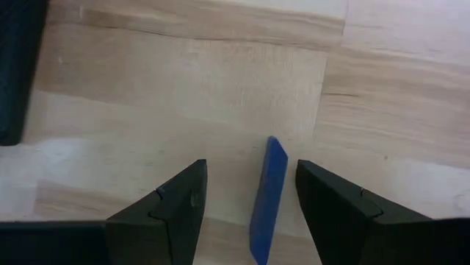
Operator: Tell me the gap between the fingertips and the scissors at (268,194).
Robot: approximately 13 mm
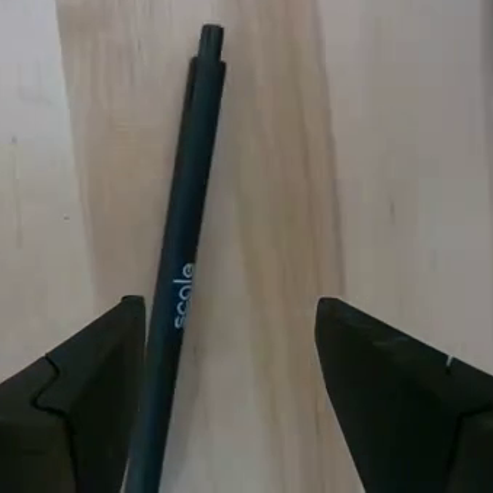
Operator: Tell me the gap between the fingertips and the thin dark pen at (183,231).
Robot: approximately 35 mm
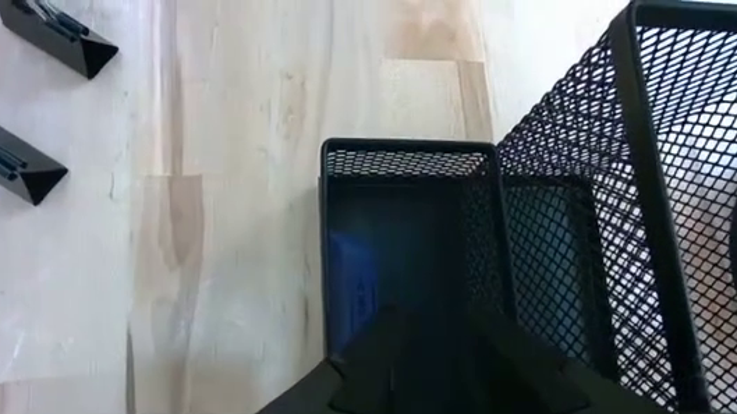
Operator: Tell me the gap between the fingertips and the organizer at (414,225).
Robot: approximately 57 mm
